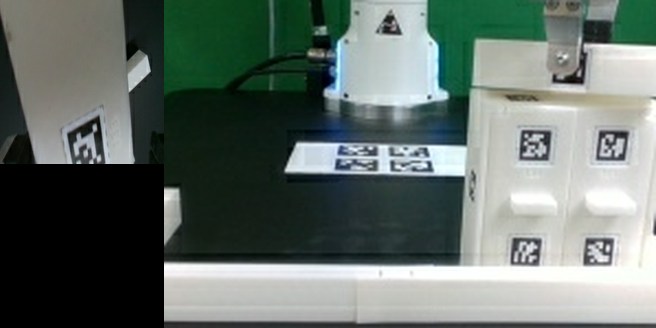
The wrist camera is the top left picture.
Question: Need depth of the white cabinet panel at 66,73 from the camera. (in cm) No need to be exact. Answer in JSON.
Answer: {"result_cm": 6}

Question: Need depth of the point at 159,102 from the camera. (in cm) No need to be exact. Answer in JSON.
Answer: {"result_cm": 27}

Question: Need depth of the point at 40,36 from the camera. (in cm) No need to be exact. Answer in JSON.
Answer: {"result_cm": 6}

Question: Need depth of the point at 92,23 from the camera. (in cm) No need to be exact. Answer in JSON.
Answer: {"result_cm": 6}

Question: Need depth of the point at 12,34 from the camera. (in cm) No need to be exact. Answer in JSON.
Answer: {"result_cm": 5}

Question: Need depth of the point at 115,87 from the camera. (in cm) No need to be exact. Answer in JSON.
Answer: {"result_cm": 7}

